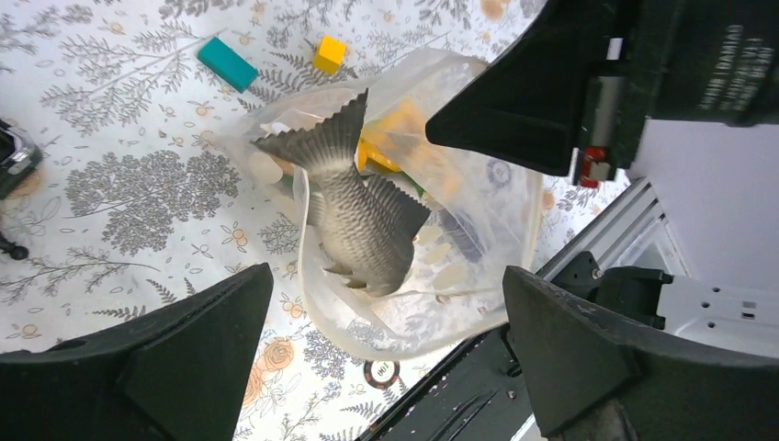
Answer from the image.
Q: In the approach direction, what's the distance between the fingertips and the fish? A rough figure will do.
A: 8 cm.
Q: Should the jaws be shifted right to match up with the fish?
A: No.
